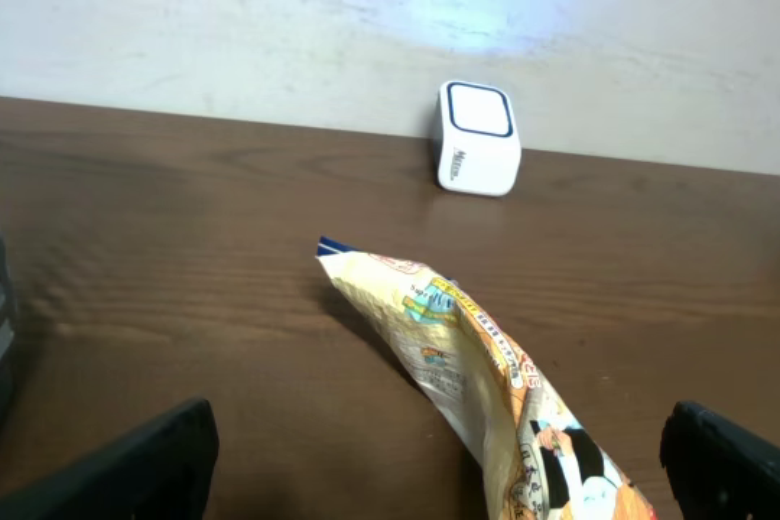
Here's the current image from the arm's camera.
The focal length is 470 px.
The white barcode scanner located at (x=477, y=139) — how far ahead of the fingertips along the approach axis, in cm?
About 42.6 centimetres.
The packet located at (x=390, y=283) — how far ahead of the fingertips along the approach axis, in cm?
About 15.2 centimetres.
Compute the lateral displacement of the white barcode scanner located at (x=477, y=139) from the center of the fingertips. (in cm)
Something like 4.2 centimetres right.
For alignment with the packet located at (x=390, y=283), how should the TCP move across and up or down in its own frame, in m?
The in-plane displacement from the gripper axis to the packet located at (x=390, y=283) amounts to 0.024 metres left and 0.051 metres down.
